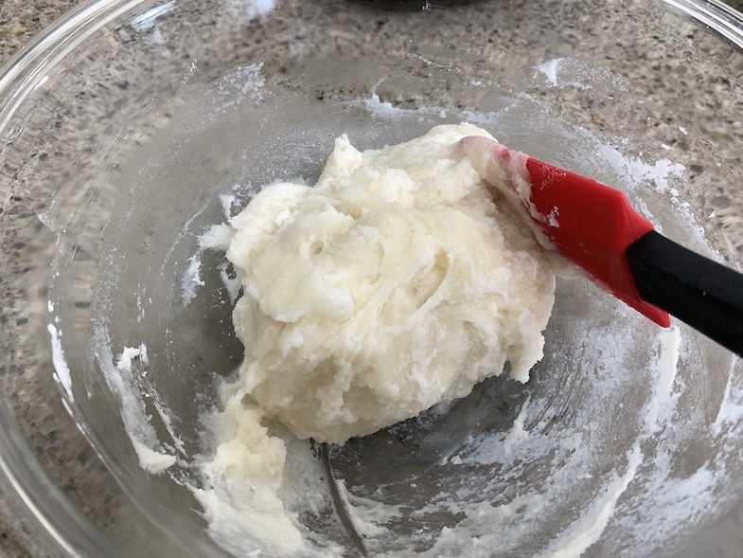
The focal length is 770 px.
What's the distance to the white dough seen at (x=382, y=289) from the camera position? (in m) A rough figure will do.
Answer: 0.25 meters, roughly.
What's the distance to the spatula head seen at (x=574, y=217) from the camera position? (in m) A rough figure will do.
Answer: 0.24 meters, roughly.
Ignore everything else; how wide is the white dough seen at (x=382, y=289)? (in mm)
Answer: Roughly 108 millimeters.
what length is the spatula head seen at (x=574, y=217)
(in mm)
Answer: Around 86 millimeters, longest side.
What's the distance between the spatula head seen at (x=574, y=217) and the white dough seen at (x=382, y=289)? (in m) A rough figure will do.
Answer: About 0.07 meters apart.
